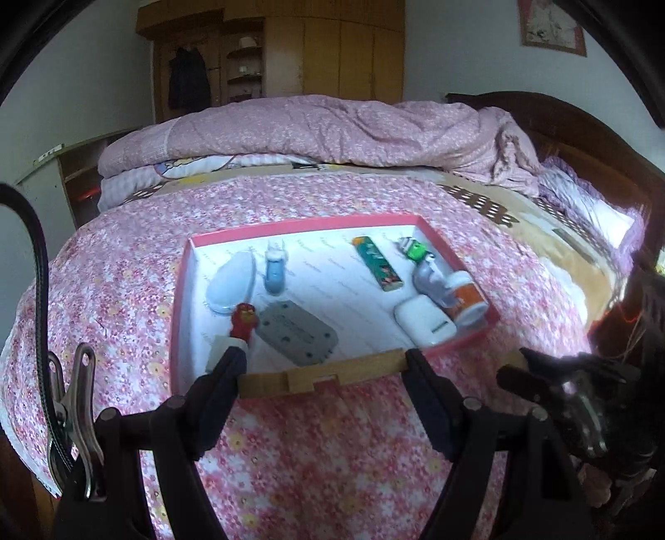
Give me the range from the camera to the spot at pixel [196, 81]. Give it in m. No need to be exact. Approximately 2.11 m.
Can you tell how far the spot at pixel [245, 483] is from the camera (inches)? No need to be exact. Approximately 5 in.
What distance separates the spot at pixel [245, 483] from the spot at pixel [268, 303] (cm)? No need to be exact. Approximately 15 cm.
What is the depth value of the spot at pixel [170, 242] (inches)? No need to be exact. Approximately 12 in.
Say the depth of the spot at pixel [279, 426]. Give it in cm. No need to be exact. Approximately 16 cm.
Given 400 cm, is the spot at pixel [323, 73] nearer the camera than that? Yes.
